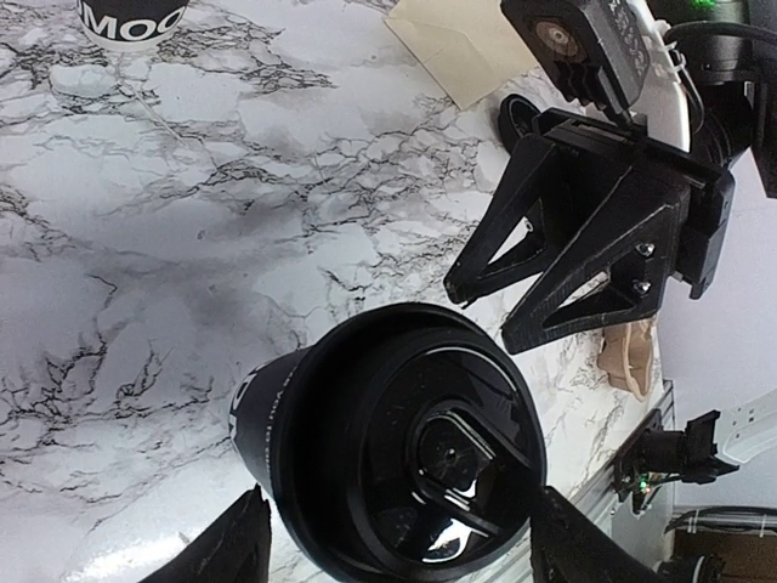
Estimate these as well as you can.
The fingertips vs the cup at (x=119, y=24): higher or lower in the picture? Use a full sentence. The fingertips are lower in the picture.
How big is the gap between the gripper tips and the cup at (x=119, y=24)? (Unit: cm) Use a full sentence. The cup at (x=119, y=24) is located 24.4cm from the end effector's fingertips.
